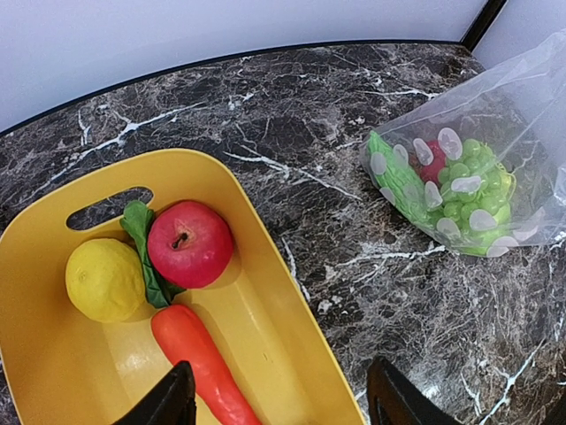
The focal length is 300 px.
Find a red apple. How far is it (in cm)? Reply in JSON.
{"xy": [189, 241], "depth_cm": 24.0}
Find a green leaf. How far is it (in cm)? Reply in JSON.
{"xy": [138, 217], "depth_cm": 24.6}
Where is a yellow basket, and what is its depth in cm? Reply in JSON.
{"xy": [81, 371], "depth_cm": 20.9}
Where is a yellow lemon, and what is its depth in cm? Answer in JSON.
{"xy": [103, 274], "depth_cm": 21.1}
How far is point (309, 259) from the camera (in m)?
0.311
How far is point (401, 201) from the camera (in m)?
0.303
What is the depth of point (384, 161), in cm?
29.3
